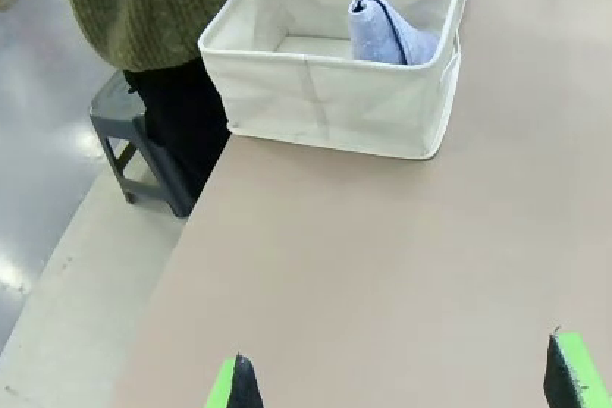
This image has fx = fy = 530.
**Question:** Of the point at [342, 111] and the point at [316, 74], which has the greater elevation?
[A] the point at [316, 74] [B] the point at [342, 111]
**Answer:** A

